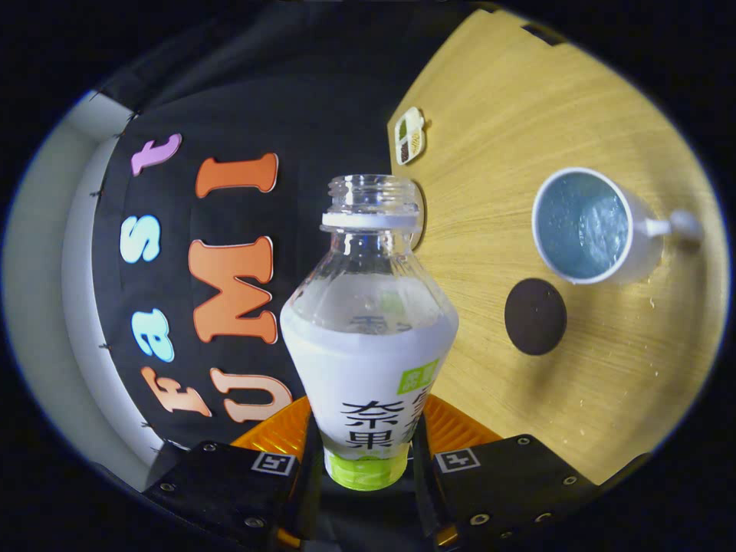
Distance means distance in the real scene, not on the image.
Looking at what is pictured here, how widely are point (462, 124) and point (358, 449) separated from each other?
0.491 m

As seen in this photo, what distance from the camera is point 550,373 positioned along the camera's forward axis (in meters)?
0.202

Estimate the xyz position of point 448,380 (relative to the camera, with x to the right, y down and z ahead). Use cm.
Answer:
(14.9, 22.0, 41.1)

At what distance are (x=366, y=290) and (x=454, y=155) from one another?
0.427 m

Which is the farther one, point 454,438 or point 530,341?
point 530,341

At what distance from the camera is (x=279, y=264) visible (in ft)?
2.282

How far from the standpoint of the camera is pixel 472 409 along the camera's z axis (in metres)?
0.327

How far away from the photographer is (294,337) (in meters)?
0.072

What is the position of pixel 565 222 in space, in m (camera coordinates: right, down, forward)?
(0.163, -0.053, 0.156)

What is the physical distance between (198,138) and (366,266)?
1.026 meters

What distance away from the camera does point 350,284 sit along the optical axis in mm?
76

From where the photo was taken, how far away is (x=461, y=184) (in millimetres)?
376

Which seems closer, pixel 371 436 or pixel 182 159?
pixel 371 436

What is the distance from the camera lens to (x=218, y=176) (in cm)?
65.7

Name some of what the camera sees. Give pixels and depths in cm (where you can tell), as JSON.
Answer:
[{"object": "small white tray", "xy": [410, 136], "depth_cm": 52.9}, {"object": "white cup", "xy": [589, 226]}, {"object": "dark round coaster", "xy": [535, 316], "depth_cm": 23.9}, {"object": "wooden table", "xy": [543, 100]}, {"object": "pale panel", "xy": [41, 307]}]

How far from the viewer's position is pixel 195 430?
2.220 feet

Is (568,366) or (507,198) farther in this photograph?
(507,198)

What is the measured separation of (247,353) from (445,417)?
2.482ft
